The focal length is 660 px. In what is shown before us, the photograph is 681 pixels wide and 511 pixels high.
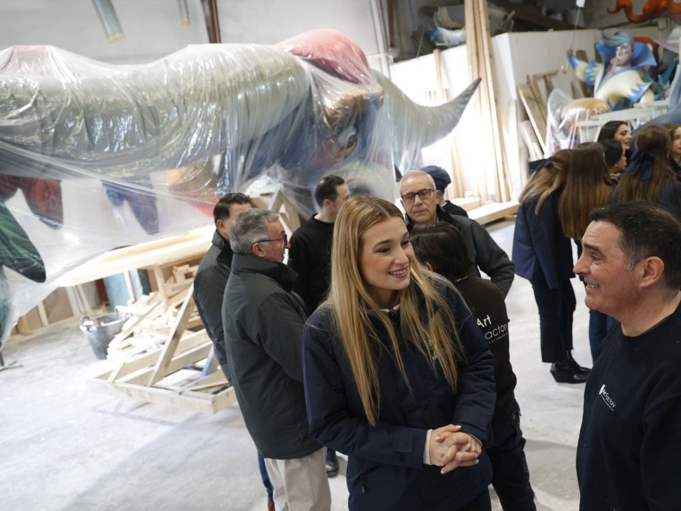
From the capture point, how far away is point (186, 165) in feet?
12.1

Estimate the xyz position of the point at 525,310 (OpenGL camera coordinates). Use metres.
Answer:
(1.61, -0.47, -5.73)

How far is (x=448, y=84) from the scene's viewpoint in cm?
1114

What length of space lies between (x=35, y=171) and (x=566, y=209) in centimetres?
272

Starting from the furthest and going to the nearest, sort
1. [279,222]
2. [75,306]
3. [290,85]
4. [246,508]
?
[75,306], [290,85], [246,508], [279,222]

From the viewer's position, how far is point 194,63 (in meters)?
3.84

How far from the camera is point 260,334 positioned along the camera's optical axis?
2329 millimetres

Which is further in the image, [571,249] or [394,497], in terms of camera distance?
[571,249]

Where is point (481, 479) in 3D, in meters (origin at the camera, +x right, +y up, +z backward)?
(0.38, -0.60, -1.76)

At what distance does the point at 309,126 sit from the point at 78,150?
5.25 ft

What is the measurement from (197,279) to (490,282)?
1.44 meters

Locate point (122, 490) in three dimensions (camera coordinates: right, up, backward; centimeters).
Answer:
(-121, -130, -368)

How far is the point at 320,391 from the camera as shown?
169cm

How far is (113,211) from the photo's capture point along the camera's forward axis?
11.2 ft

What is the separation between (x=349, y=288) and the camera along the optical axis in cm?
170

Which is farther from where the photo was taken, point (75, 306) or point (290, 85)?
point (75, 306)

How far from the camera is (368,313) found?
1688 millimetres

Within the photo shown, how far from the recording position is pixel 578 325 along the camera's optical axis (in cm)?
508

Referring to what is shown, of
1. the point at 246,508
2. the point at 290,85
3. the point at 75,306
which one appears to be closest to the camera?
the point at 246,508

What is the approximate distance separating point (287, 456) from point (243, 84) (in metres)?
2.28

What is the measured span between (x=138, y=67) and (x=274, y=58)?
84cm

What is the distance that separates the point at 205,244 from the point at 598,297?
182 inches

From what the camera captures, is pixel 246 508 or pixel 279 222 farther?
pixel 246 508
